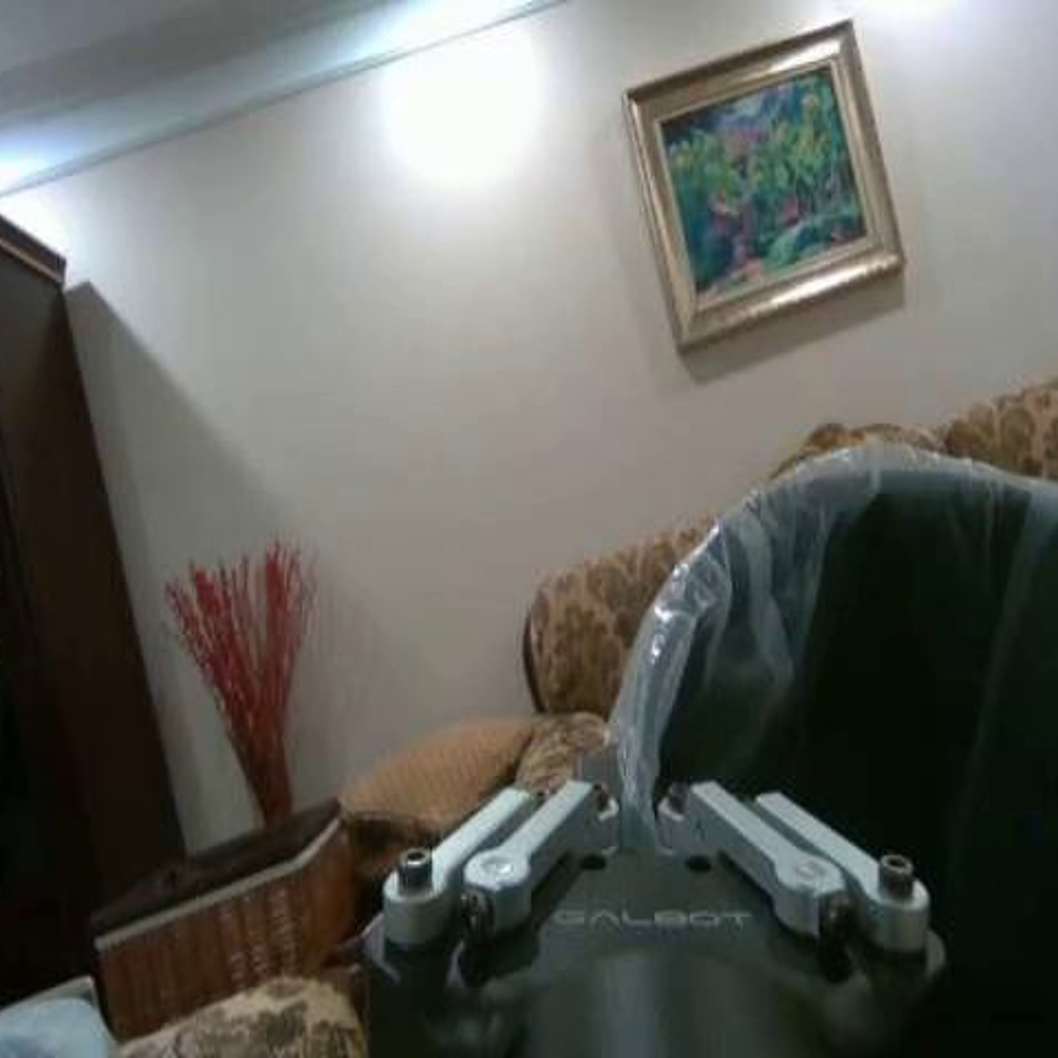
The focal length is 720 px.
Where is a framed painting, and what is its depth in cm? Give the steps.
Position in the image: (768, 197)
Edge pixels: (649, 211), (881, 158)
Apparent size = sqrt((881 - 649)^2 + (211 - 158)^2) = 238 px
Physical size: about 79.6 cm
Depth = focal length * physical size / apparent size = 720 * 79.6 / 238 = 240.8 cm
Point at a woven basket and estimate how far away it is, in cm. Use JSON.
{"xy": [254, 909], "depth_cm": 139.9}
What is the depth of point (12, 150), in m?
2.214
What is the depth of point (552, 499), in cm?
228.2
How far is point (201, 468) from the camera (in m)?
2.215
